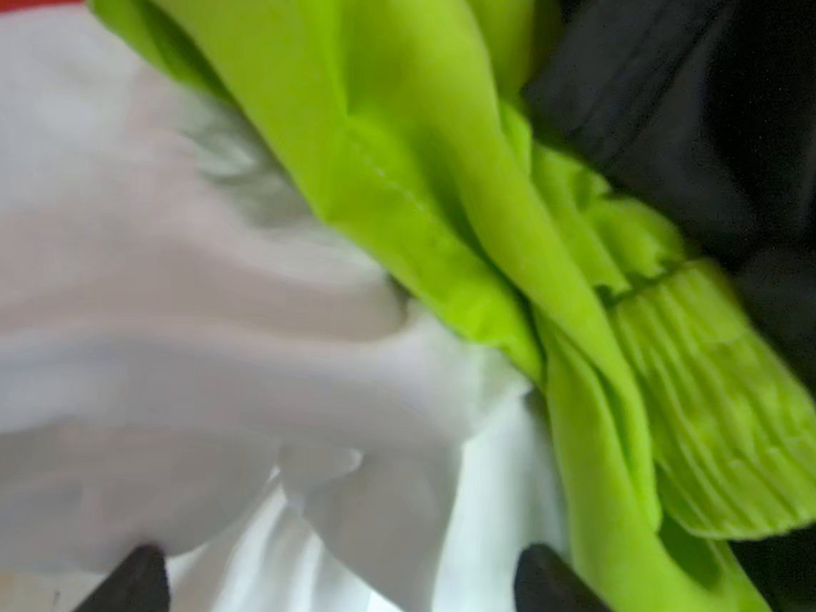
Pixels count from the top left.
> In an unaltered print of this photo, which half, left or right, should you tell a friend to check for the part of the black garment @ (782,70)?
right
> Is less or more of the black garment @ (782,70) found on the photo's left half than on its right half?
less
